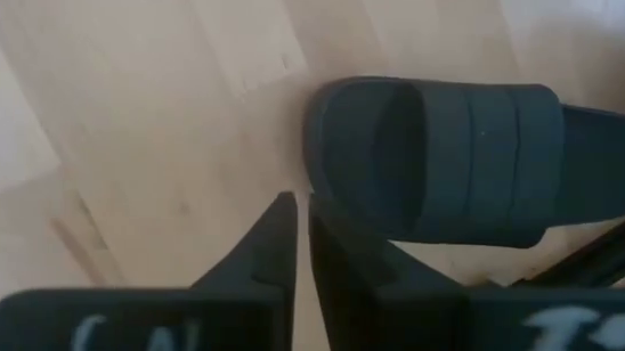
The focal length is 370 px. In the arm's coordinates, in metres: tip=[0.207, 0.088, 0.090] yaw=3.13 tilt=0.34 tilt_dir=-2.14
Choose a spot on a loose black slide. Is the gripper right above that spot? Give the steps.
Loose black slide: pixel (457, 160)
Going straight down, the gripper lands at: (259, 163)
Error right in the image ≈ 0.090 m
Error up in the image ≈ 0.006 m
Image right, in the arm's axes = (cos(yaw), sin(yaw)) = (cos(3.13), sin(3.13)) = (-1.000, 0.012)
Image up, in the arm's axes = (-sin(yaw), cos(yaw)) = (-0.012, -1.000)
Move = error right × image right + error up × image up = 0.090 × (-1.000, 0.012) + 0.006 × (-0.012, -1.000) = (-0.090, -0.005) m
Target = tip + move = (0.207, 0.088) + (-0.090, -0.005) = (0.117, 0.083) m
Distance to move = √((-0.090)² + (-0.005)²) = 0.090 m
Lined up (within 0.02 m)? 0.090 ≥ 0.02, so no
